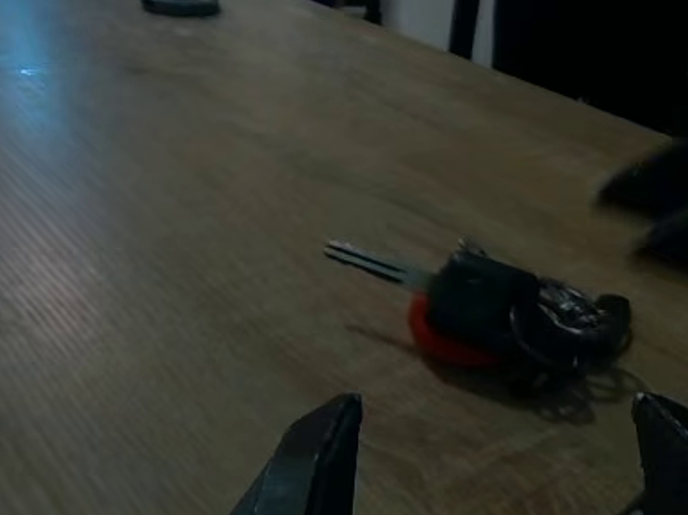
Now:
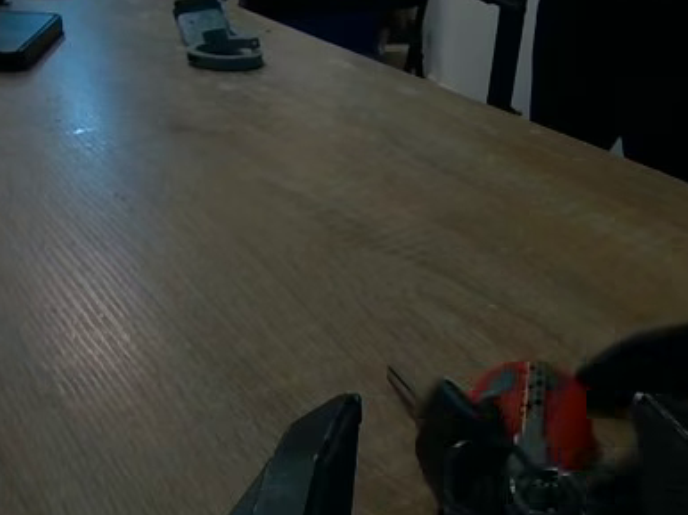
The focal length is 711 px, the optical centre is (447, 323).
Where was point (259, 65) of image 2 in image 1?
[216, 10]
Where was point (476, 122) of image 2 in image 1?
[440, 69]
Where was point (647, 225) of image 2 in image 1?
[612, 167]
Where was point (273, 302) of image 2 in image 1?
[242, 235]
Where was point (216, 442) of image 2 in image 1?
[191, 366]
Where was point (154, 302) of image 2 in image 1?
[119, 235]
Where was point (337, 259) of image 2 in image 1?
[305, 196]
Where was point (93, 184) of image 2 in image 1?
[48, 123]
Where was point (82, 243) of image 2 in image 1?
[41, 179]
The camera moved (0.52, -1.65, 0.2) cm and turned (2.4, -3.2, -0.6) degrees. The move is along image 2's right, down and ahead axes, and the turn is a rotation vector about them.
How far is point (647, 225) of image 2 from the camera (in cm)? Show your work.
In image 1: (612, 167)
Lens distortion: small
Without the rotation = (612, 167) rotated by (-2.4, 3.2, 0.6) degrees = (654, 198)
Disparity in y = 198 - 225 = -27 px
Pixels from centre = 198 - 323 = -125 px
Depth = (focal length * move down - pixels from centre * move ahead) / disparity = (711 * (-1.65) - (-125) * 0.2) / (-27) = (-1173.15 - (-25)) / (-27) = -1148.15 / (-27) = 42.5 cm
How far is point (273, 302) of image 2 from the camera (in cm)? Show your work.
In image 1: (242, 235)
Lens distortion: small
Without the rotation = (242, 235) rotated by (-2.4, 3.2, 0.6) degrees = (286, 264)
Disparity in y = 264 - 302 = -38 px
Pixels from centre = 264 - 323 = -59 px
Depth = (focal length * move down - pixels from centre * move ahead) / disparity = (711 * (-1.65) - (-59) * 0.2) / (-38) = (-1173.15 - (-11.8)) / (-38) = -1161.35 / (-38) = 30.6 cm
